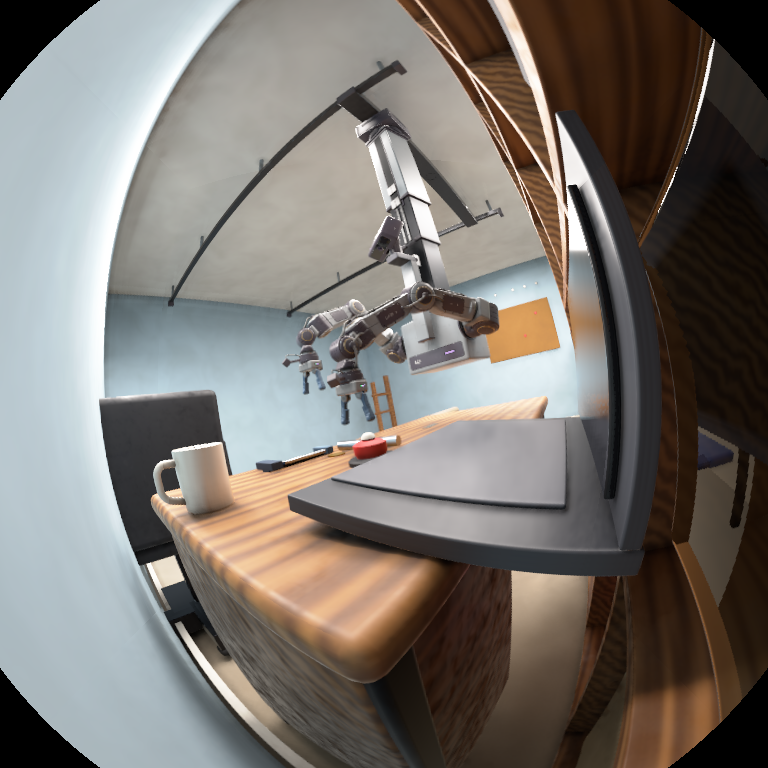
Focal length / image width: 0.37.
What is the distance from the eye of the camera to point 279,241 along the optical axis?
2.459 m

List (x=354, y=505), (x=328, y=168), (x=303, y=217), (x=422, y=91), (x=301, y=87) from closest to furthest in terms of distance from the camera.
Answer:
(x=354, y=505) < (x=301, y=87) < (x=422, y=91) < (x=328, y=168) < (x=303, y=217)

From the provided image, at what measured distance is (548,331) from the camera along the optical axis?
3.773 meters

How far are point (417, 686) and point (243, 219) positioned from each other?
274.0 cm

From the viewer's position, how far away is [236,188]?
1.583 meters

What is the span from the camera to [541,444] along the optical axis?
1.019 ft

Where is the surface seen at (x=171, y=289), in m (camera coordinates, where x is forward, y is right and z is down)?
(2.606, -2.489, -1.107)

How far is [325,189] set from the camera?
6.195 feet

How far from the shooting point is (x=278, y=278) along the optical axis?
10.554ft

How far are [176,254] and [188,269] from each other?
227mm

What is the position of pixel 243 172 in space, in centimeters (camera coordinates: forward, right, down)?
(145.3, -97.6, -146.9)

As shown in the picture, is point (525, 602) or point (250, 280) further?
point (250, 280)

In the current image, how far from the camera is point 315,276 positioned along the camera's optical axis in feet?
11.209

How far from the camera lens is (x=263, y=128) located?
1137 mm

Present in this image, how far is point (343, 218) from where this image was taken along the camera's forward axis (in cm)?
234.1

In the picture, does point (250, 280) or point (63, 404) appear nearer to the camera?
point (63, 404)

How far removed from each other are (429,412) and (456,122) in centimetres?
437.4

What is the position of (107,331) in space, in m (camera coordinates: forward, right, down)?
(2.067, -3.011, -0.572)

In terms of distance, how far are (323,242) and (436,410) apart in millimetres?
3366

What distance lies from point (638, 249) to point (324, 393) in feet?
15.440

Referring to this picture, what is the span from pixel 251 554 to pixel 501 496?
0.208m

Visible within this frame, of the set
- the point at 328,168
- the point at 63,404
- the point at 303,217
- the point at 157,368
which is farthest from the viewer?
the point at 157,368

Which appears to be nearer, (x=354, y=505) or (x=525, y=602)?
(x=354, y=505)
